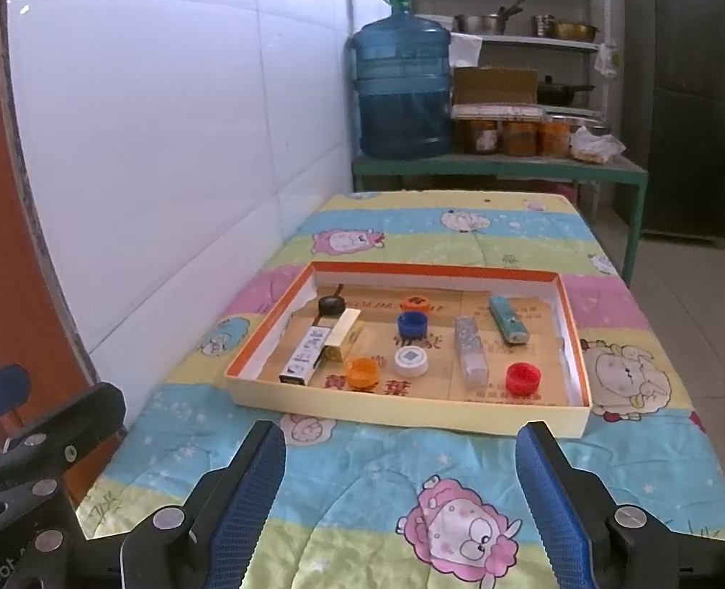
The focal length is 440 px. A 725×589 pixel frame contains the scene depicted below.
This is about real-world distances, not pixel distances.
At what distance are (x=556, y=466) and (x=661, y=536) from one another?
31mm

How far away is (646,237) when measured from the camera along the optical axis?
1907 millimetres

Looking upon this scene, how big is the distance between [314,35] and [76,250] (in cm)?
72.5

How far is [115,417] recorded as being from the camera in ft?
0.45

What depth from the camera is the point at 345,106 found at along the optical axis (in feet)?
3.54

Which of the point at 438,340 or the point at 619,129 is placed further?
the point at 619,129

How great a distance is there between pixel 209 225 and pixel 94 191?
0.638 ft

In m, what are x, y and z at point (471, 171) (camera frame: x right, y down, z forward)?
(0.284, -0.326, 1.116)

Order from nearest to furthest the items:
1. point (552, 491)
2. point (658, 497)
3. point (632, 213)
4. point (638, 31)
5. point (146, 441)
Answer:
point (552, 491), point (658, 497), point (146, 441), point (632, 213), point (638, 31)

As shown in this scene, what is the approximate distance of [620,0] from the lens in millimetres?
1598

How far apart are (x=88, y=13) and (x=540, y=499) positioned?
0.45 m

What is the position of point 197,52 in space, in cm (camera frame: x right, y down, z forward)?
(-20.2, -28.8, 44.8)

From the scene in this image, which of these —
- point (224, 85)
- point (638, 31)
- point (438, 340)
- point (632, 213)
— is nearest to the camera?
point (438, 340)

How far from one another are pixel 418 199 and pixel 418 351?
51.6 cm

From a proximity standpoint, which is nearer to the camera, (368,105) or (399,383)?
(399,383)

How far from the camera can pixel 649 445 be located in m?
0.28

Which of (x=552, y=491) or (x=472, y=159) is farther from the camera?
(x=472, y=159)

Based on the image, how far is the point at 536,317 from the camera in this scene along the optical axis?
0.45 meters

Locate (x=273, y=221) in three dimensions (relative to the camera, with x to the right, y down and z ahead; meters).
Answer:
(-0.144, -0.118, 0.702)

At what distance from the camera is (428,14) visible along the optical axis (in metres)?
2.04

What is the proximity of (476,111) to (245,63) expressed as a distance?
0.75 metres

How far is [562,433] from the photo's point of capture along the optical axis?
303mm

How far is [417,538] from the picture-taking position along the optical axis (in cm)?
25.1
